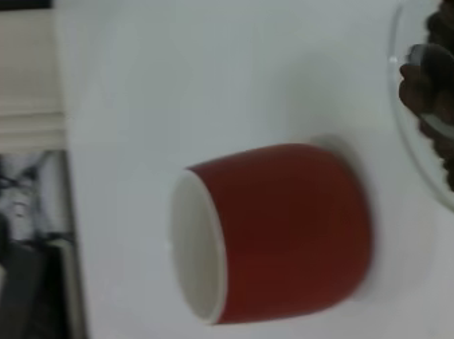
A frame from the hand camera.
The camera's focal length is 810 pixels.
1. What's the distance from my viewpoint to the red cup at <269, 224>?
39.8 cm
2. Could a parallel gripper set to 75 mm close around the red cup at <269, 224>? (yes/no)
no
